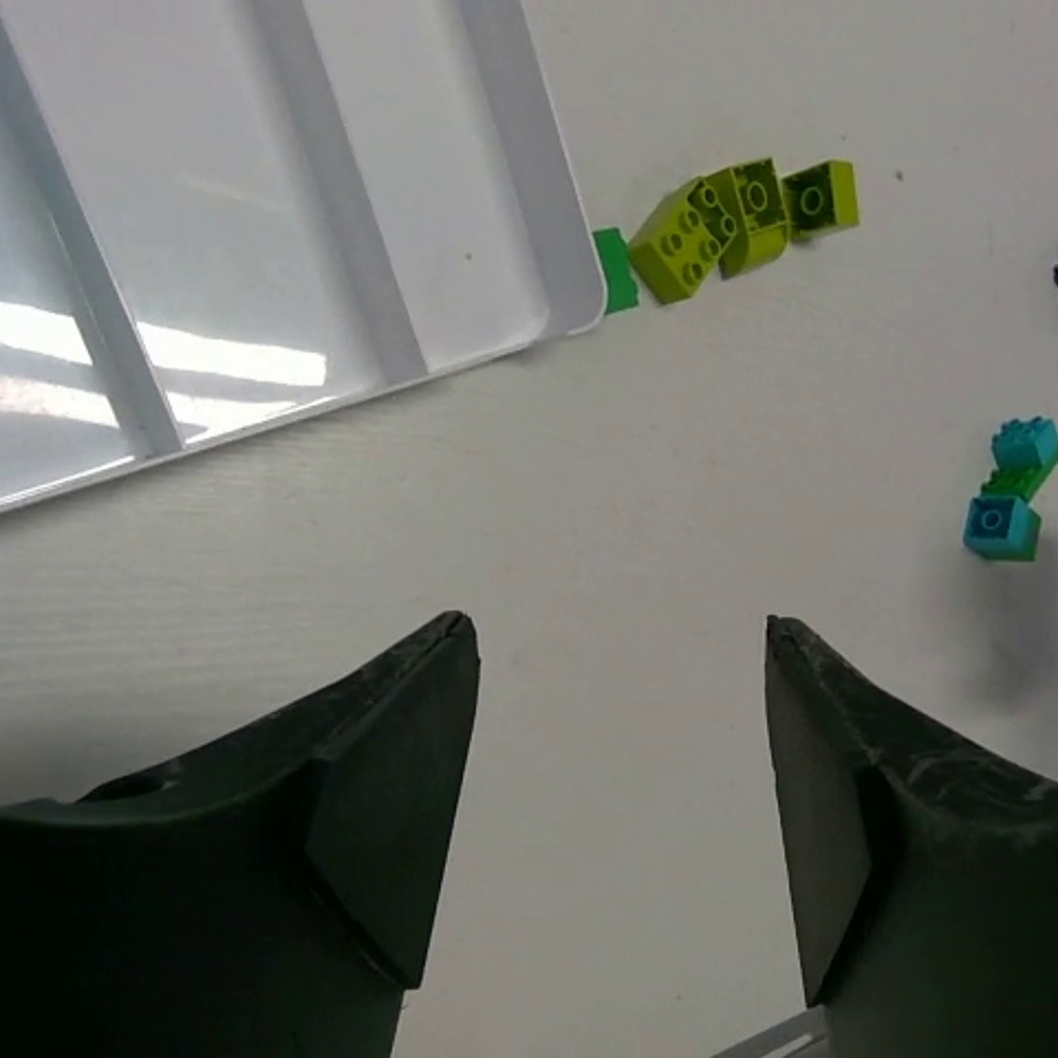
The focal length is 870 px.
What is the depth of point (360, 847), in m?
0.091
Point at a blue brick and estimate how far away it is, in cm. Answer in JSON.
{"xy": [1026, 441], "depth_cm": 57.6}
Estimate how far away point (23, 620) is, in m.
0.242
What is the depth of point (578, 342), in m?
0.366
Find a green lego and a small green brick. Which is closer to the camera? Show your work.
Green lego: at (821, 192), depth ≈ 43.4 cm
Small green brick: at (624, 296), depth ≈ 34.4 cm
Compare the depths: 34.4 < 43.4
Closer to the camera: small green brick
